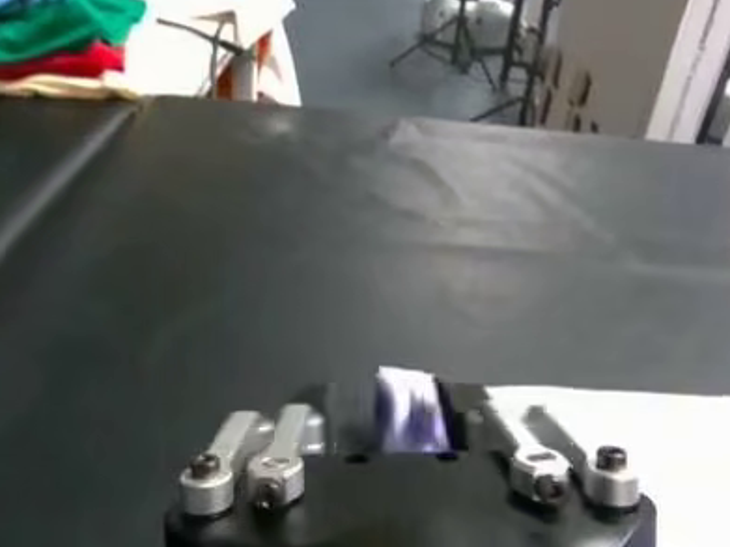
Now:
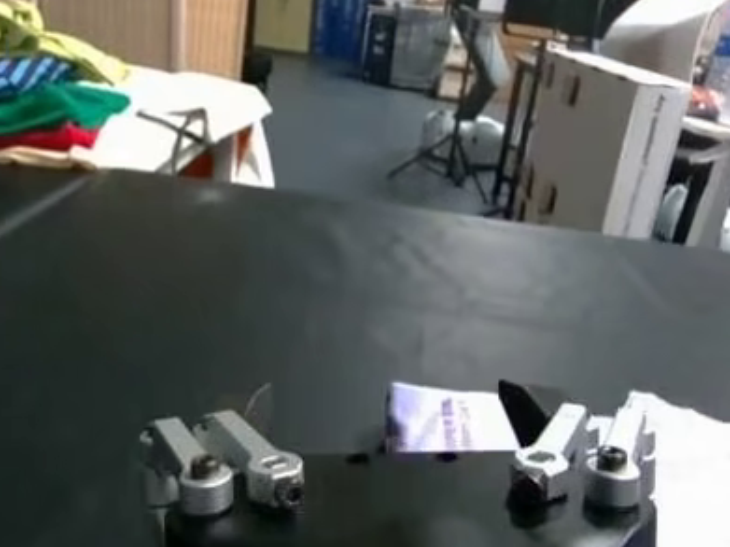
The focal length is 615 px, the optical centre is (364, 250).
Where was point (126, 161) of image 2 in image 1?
[164, 84]
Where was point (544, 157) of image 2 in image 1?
[575, 42]
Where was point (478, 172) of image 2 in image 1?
[485, 57]
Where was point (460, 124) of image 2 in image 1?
[465, 4]
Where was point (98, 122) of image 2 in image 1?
[122, 36]
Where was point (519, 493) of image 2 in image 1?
on the gripper
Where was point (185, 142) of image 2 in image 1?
[220, 54]
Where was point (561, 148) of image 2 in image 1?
[597, 32]
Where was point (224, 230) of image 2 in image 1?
[312, 170]
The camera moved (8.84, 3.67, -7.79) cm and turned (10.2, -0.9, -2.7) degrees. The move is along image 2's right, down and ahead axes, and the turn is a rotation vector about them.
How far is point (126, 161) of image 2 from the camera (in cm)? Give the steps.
In image 1: (164, 84)
Lens distortion: small
With the camera's turn undone = (164, 84) rotated by (-10.2, 0.9, 2.7) degrees = (186, 189)
Shift in x = 186 - 126 = 60 px
Pixels from centre = 186 - 364 = -178 px
Depth = (focal length * move right - pixels from centre * move ahead) / shift = (615 * 8.84 - (-178) * (-7.79)) / 60 = (5436.6 - 1386.62) / 60 = 4049.98 / 60 = 67.5 cm
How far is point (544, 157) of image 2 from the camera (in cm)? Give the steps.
In image 1: (575, 42)
Lens distortion: small
With the camera's turn undone = (575, 42) rotated by (-10.2, 0.9, 2.7) degrees = (584, 167)
Shift in x = 584 - 544 = 40 px
Pixels from centre = 584 - 364 = 220 px
Depth = (focal length * move right - pixels from centre * move ahead) / shift = (615 * 8.84 - 220 * (-7.79)) / 40 = (5436.6 - (-1713.8)) / 40 = 7150.4 / 40 = 178.8 cm
